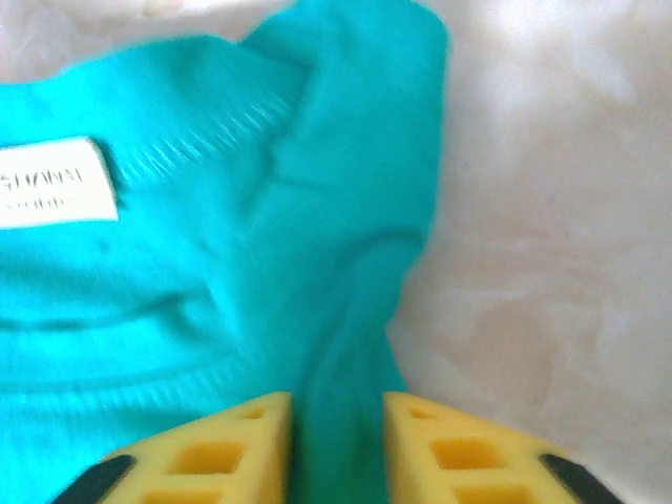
Let me know the depth of point (x=57, y=30). In cm, please. No need to be exact. Use a full sentence.

Point (x=57, y=30) is at a depth of 17 cm.

What's the distance between the white neck tag near (x=55, y=180) and point (x=564, y=229), in cm? No need to be exact. Use a full sentence.

The distance from the white neck tag near (x=55, y=180) to point (x=564, y=229) is 15 cm.

Find out if the white neck tag near (x=55, y=180) is farther than 30 cm from the camera
Reply YES or NO.

NO

Is point (x=216, y=365) more distant from the camera than 20 cm? Reply YES or NO.

NO

In this picture, how far from the camera is point (x=585, y=222), in cm? No need to be exact. Use a full sentence.

The distance between the camera and point (x=585, y=222) comes out to 10 cm.

If I drew a straight line from point (x=460, y=190) to point (x=530, y=464), how long would it be, in cm? No need to be exact. Use a full sentence.

The straight-line distance between point (x=460, y=190) and point (x=530, y=464) is 7 cm.

What's the length of the vector from point (x=57, y=30) to point (x=216, y=365), in cm? No need to be exact. Use a full sentence.

Going straight from point (x=57, y=30) to point (x=216, y=365) covers 15 cm.

